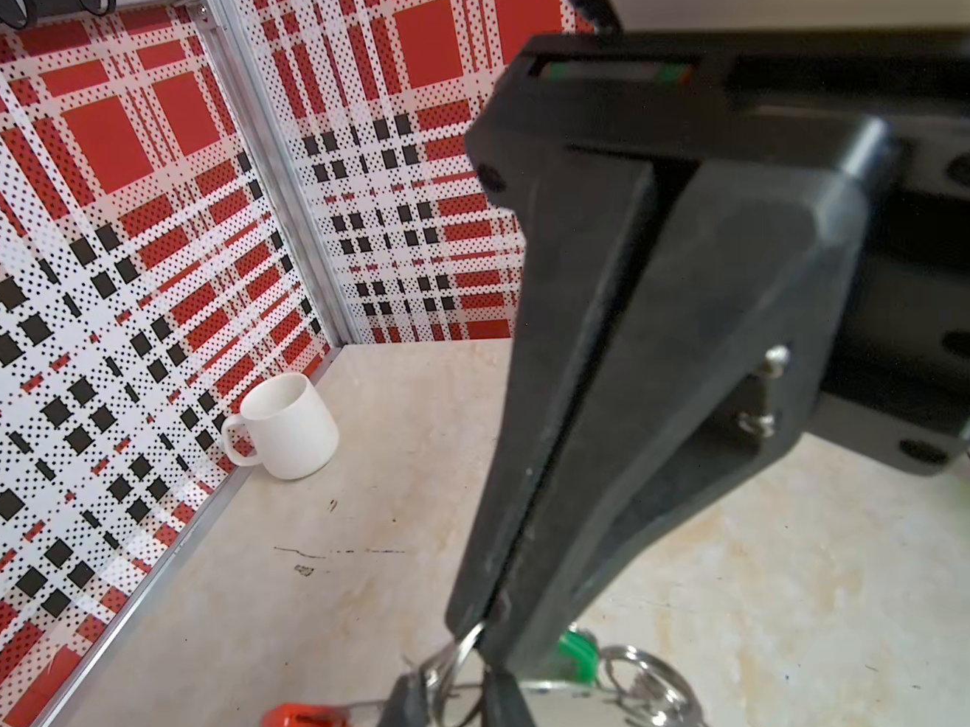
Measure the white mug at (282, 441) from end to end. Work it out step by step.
True size ≈ 11.2 cm
Endpoints: (252, 389), (303, 476)
Size in pixels = sqrt((303 - 252)^2 + (476 - 389)^2) = 101 px
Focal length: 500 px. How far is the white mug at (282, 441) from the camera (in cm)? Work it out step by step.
Distance from the camera = focal length * true size / size in pixels = 500 * 11.2 / 101 = 55.4 cm
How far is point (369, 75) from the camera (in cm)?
60.6
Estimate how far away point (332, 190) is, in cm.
71.7
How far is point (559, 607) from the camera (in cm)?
8.5
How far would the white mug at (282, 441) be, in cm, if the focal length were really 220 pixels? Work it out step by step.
Distance from the camera = focal length * true size / size in pixels = 220 * 11.2 / 101 = 24.4 cm
